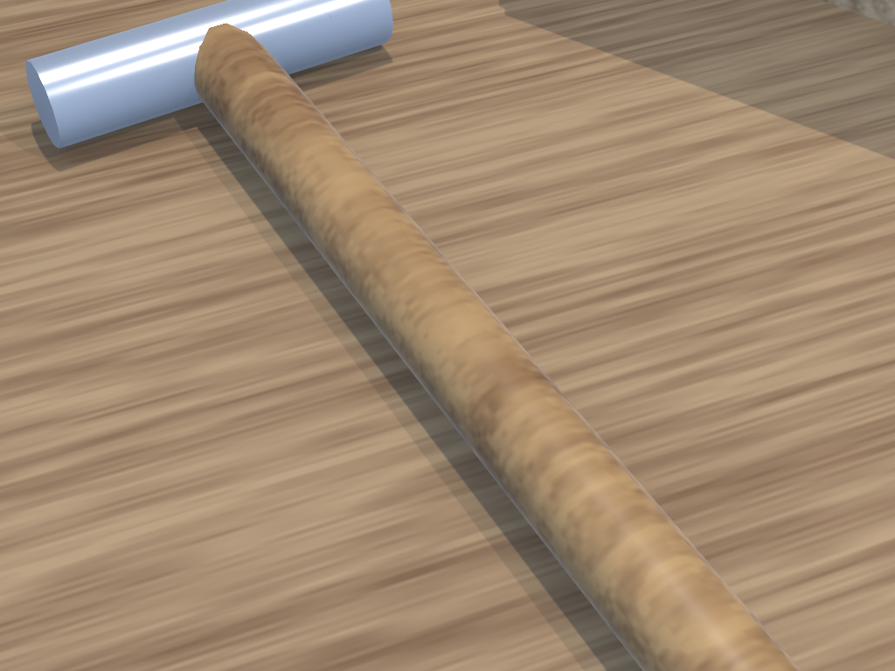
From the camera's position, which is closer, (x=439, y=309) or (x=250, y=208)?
(x=439, y=309)

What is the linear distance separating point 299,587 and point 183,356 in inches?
3.17

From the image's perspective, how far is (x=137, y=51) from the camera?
44.1 centimetres

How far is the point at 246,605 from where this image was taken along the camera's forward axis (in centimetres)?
33.3

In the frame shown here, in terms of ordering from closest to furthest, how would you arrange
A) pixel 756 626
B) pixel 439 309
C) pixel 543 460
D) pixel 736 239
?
1. pixel 756 626
2. pixel 543 460
3. pixel 439 309
4. pixel 736 239

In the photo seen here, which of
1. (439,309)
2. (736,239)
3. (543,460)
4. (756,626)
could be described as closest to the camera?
(756,626)

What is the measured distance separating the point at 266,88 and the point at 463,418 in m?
0.130

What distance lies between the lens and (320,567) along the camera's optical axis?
34.0cm

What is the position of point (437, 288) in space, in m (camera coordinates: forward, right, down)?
(0.368, -0.002, -0.011)

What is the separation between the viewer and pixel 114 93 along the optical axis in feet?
1.435

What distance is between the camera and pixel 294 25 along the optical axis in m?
0.458

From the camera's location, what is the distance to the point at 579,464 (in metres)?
0.328

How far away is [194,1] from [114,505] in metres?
0.216

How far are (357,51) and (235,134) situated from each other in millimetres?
66

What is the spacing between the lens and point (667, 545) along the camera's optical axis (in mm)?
312

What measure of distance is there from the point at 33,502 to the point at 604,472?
13.4cm

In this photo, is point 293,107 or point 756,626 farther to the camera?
point 293,107

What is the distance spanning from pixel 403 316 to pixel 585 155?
0.106 m

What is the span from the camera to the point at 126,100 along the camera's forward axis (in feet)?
1.445

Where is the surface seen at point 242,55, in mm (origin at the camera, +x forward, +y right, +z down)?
(439, -60, -82)

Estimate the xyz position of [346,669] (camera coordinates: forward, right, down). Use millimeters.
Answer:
(321, -22, 71)

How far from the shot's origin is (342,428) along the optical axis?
36.9 cm
